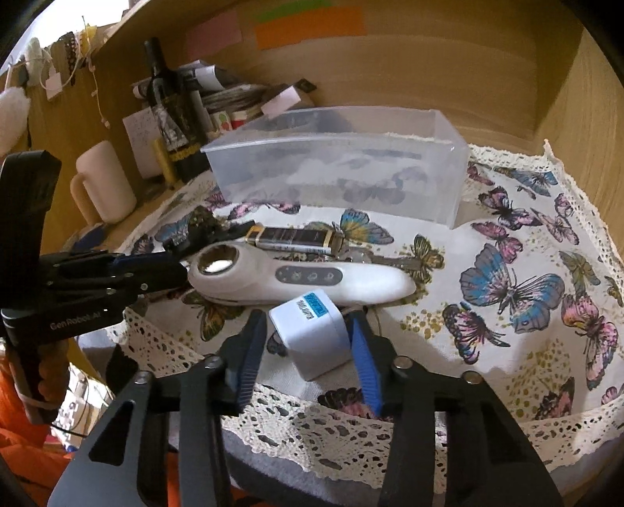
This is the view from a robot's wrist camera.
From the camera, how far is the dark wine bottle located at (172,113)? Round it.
11 inches
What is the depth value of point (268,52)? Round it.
13 inches
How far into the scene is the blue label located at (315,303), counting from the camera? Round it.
4 inches
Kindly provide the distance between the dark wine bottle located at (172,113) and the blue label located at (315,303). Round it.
15 inches
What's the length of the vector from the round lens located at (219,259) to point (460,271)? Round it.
7 inches
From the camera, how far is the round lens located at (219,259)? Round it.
6 inches
